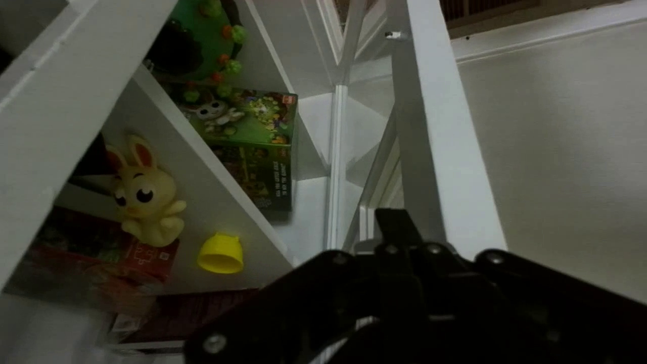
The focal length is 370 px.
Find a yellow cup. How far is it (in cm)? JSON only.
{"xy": [221, 254], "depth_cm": 44.6}
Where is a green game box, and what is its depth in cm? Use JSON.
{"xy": [252, 117], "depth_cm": 59.4}
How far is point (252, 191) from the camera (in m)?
0.663
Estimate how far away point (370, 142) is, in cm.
85.4
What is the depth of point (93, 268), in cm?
44.3
